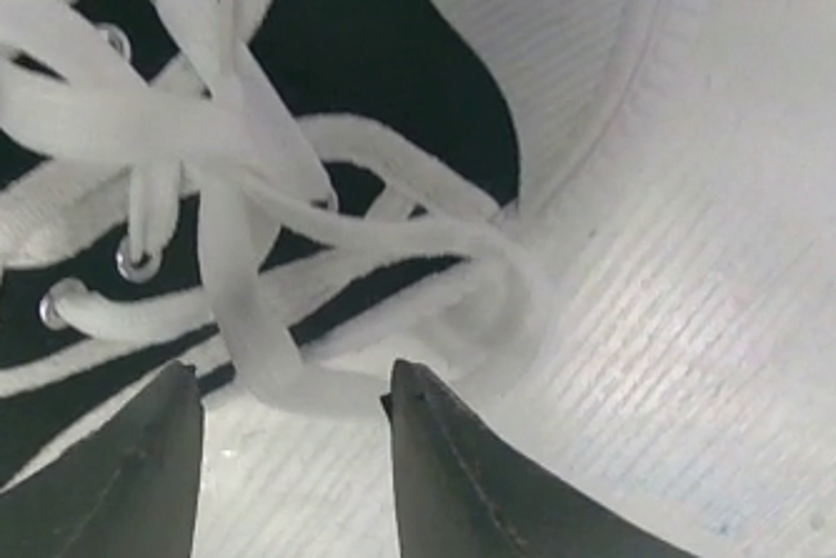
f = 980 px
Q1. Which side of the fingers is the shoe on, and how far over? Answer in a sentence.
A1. Centering the tool tip on the shoe calls for a sideways translation of 0.5 cm left.

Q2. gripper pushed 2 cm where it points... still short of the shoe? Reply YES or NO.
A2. YES.

